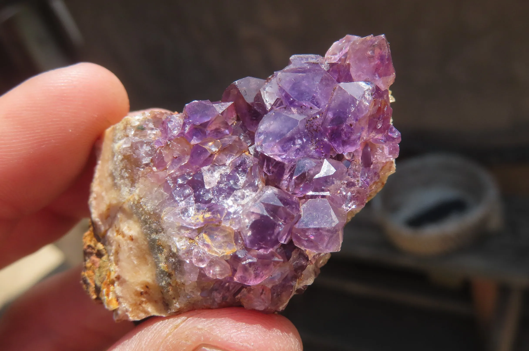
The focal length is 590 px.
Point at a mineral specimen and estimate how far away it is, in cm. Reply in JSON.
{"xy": [241, 186], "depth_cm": 8.2}
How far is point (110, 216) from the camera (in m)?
0.091
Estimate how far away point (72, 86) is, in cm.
10.4
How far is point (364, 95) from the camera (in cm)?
8.0
